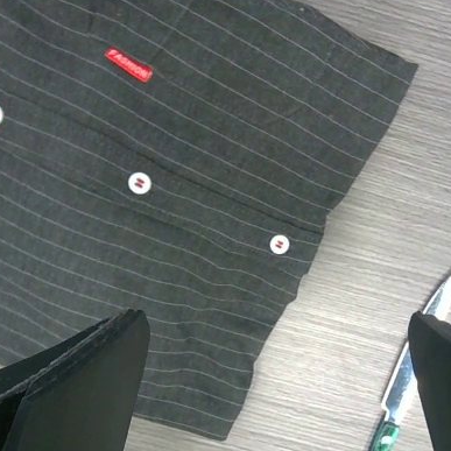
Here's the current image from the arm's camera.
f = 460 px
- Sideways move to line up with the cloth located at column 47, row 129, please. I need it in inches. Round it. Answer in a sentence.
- The left/right displacement of the cloth located at column 47, row 129 relative to the tool tip is 5 inches to the left.
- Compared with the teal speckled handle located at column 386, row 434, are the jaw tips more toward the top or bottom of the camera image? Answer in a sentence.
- The jaw tips are closer to the top edge than the teal speckled handle located at column 386, row 434.
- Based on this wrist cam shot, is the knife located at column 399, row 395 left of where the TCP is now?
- No
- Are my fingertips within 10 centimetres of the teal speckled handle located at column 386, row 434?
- No
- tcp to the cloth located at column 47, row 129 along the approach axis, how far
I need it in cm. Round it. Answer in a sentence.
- To be level with the cloth located at column 47, row 129, the gripper must still advance 13 centimetres.
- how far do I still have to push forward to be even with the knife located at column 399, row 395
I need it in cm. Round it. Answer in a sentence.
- The forward offset of the knife located at column 399, row 395 from the gripper's fingertips along the tool axis is 5 centimetres.
